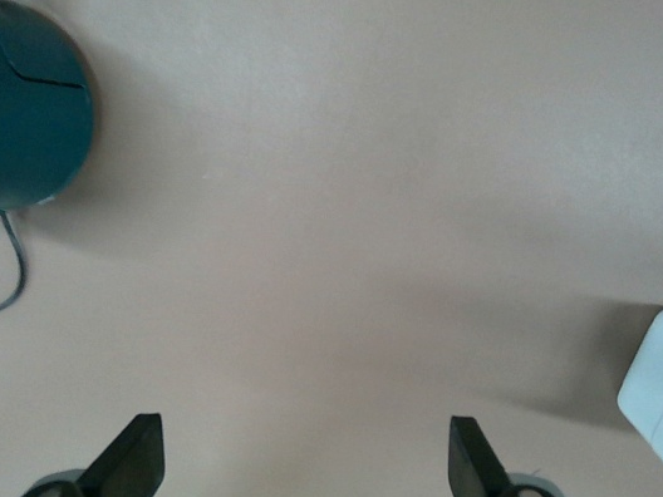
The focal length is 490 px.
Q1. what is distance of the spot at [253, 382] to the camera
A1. about 63.6 centimeters

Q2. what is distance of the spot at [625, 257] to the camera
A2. about 55.7 centimeters

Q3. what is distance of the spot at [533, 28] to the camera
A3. about 51.4 centimeters

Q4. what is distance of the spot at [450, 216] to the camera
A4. about 56.5 centimeters

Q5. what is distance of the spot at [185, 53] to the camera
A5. about 55.1 centimeters

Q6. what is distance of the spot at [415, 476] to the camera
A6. about 64.7 centimeters

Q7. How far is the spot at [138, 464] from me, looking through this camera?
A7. about 13.2 centimeters

